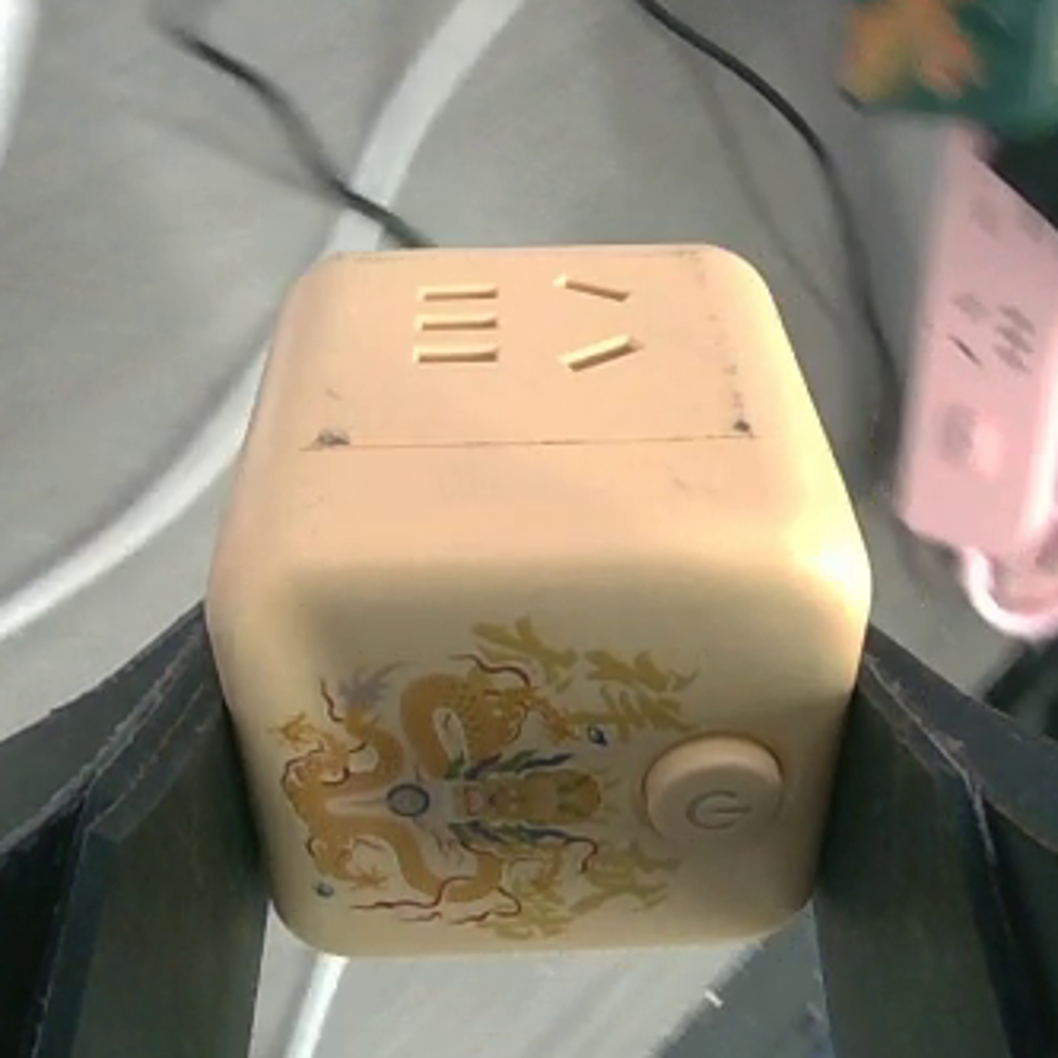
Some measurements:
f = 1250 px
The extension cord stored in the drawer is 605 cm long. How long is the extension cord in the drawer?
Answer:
605 cm
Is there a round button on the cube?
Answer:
Yes, there is
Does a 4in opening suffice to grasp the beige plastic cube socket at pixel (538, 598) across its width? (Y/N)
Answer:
Y.
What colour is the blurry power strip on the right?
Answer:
Pink
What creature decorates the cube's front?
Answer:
A dragon
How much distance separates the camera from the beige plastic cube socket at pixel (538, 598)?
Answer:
4.0in.
